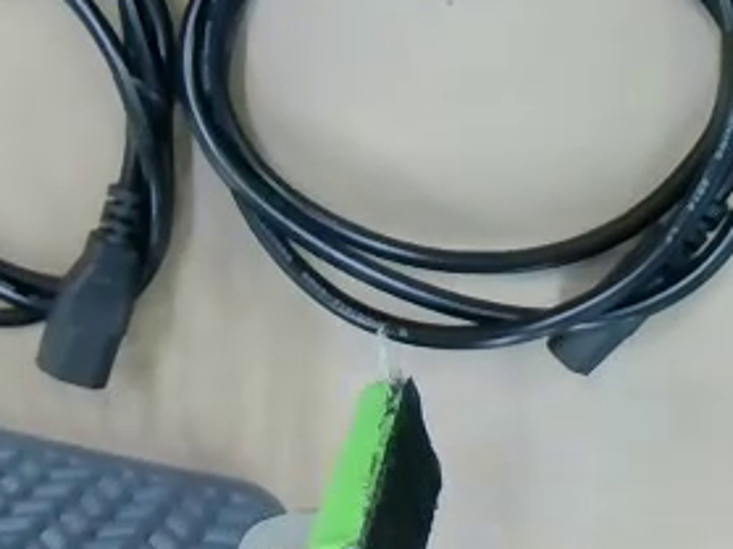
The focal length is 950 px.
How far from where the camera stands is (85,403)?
0.331 m

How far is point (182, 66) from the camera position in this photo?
0.264 metres

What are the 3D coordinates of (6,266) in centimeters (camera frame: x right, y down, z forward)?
(-12.5, 0.0, 31.7)

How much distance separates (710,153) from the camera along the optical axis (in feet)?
0.739

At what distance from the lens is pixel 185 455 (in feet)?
1.067

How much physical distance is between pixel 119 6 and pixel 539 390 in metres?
0.167

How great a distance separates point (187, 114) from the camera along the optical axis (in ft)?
0.871

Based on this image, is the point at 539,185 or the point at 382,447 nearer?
the point at 382,447

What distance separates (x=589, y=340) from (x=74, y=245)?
170 mm

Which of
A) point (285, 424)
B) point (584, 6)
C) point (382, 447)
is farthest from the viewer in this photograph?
point (285, 424)

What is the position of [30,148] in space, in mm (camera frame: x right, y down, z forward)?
(-113, -39, 304)

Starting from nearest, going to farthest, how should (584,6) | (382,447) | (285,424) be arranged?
1. (382,447)
2. (584,6)
3. (285,424)

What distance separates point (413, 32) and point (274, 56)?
4.2 cm

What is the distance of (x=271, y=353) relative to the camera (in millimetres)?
302

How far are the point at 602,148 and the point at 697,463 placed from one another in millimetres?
103

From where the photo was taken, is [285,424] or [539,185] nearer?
[539,185]

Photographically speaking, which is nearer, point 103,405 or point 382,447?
point 382,447

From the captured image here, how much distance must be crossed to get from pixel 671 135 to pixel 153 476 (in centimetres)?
20.2

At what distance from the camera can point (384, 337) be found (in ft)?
0.898

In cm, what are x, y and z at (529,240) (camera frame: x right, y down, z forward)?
(4.6, -0.9, 26.8)

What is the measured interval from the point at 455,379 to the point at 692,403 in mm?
71

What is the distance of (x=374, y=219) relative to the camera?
279mm

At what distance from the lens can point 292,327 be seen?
0.975 feet
